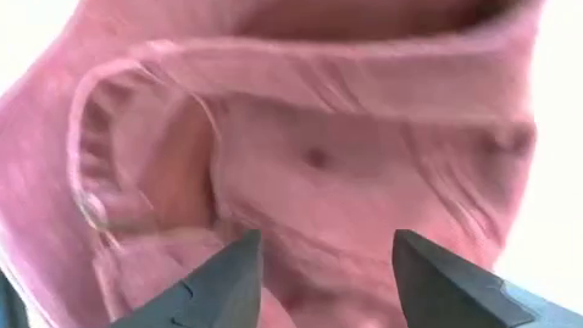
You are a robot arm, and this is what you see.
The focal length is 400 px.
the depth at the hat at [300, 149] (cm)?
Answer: 14.2cm.
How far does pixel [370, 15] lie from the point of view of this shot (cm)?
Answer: 13.5cm.
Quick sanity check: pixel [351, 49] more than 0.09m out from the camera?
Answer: Yep.
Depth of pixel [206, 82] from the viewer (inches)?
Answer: 5.4in.
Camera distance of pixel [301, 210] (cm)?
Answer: 14.1cm.
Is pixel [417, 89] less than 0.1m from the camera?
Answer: Nope.
